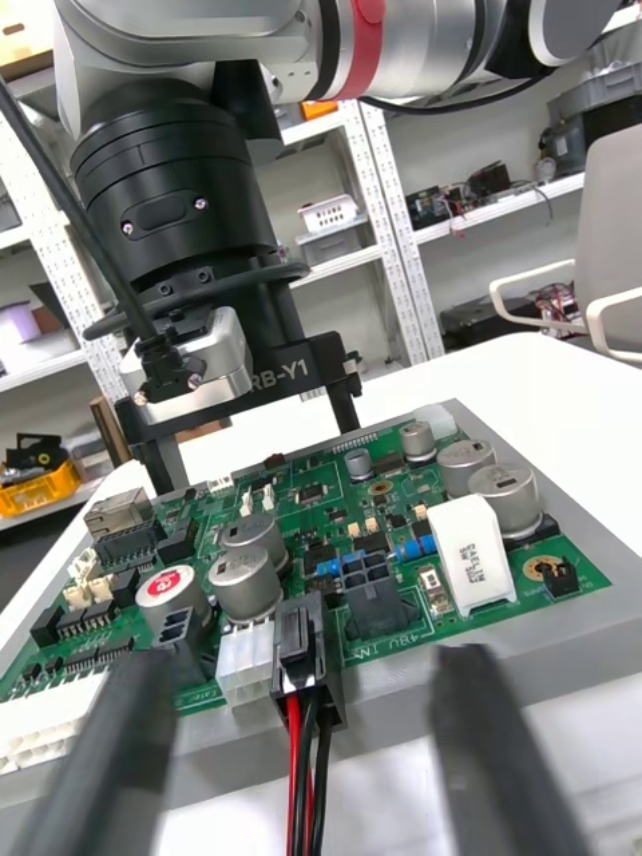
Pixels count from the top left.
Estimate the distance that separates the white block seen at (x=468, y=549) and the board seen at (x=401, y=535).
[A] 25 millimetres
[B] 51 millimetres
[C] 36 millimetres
B
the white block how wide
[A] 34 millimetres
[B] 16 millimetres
B
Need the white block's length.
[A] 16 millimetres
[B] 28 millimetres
B
